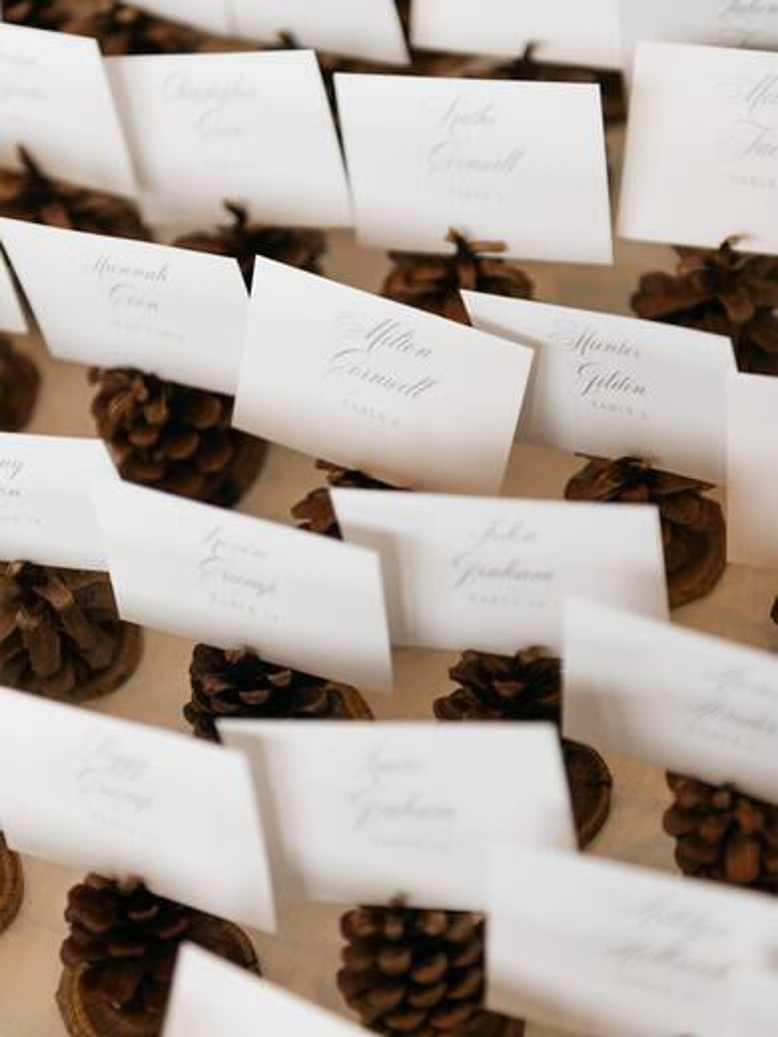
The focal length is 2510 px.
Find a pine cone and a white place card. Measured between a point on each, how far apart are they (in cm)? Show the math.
Pine cone: pixel (531, 704), depth ≈ 71.4 cm
White place card: pixel (401, 804), depth ≈ 66.8 cm
Offset across the image ≈ 4.4 cm
Depth offset = 71.4 - 66.8 = 4.6 cm
Distance = √(offset across the image² + depth offset²) = √(4.4² + 4.6²) = 6.4 cm
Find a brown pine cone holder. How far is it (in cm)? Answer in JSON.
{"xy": [675, 517], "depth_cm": 74.9}
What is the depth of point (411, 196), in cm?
80.3
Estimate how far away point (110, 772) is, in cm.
68.2
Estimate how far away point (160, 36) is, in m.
0.892
